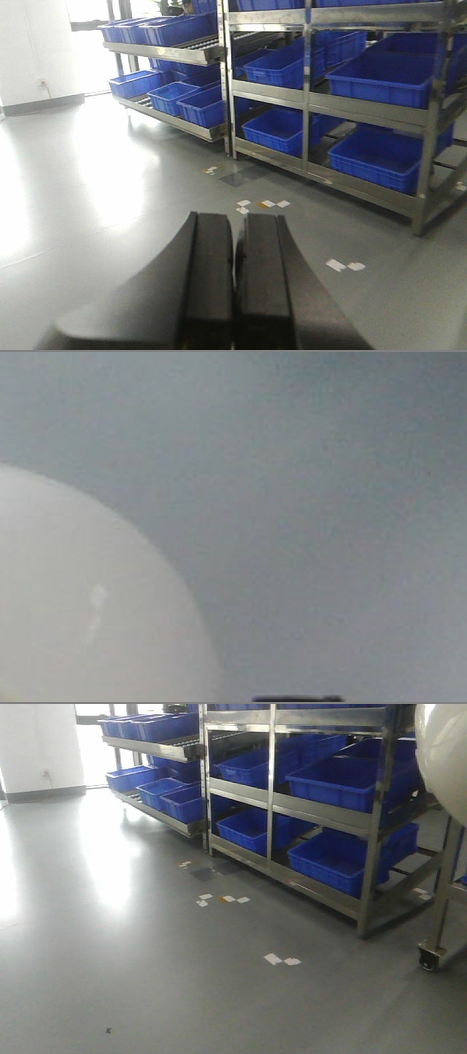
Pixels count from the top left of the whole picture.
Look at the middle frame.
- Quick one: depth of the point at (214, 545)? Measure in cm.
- approx. 134.3cm
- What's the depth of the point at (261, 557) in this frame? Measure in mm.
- approx. 1321mm
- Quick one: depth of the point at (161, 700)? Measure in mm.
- approx. 107mm
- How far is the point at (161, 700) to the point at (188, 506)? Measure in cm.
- approx. 129.4cm
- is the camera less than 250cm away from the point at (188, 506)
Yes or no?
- yes
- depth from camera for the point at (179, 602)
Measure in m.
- approx. 0.139m
